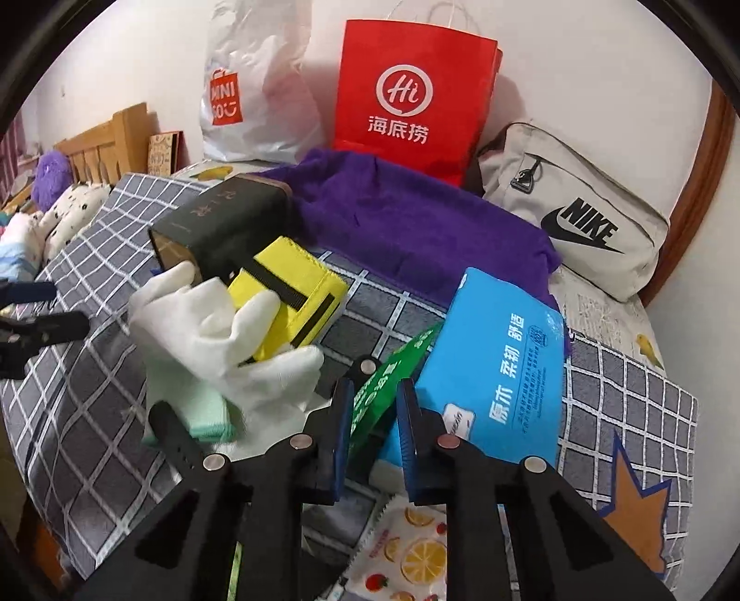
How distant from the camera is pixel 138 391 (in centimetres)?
14.4

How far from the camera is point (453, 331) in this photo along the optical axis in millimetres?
158

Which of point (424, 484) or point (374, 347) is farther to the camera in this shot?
point (374, 347)

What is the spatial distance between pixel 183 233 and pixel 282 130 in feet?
0.99

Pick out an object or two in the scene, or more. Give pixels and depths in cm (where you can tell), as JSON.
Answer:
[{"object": "yellow pouch", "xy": [296, 296], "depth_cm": 16.0}, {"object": "white glove", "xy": [208, 324], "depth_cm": 12.2}, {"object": "mint cloth", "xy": [208, 421], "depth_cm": 12.0}, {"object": "green packet", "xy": [393, 365]}, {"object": "blue tissue pack", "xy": [504, 370], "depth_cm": 13.9}, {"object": "purple towel", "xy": [416, 222], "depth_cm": 33.6}]

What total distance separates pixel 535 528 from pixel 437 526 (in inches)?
4.11

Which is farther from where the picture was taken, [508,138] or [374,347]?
[508,138]

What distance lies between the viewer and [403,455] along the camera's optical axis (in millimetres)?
81

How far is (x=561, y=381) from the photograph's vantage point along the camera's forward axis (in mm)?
141

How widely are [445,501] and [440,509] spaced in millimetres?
85

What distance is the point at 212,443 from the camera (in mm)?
119

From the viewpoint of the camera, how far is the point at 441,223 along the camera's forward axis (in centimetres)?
34.6

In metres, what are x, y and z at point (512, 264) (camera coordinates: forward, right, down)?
(0.303, 0.159, -0.059)

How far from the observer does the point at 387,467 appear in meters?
0.11

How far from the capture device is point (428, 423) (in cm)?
8.8

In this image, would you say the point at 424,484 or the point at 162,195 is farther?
the point at 162,195

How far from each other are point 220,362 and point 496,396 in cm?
13.3

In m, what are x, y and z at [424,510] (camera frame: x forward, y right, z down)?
(0.129, 0.027, 0.108)
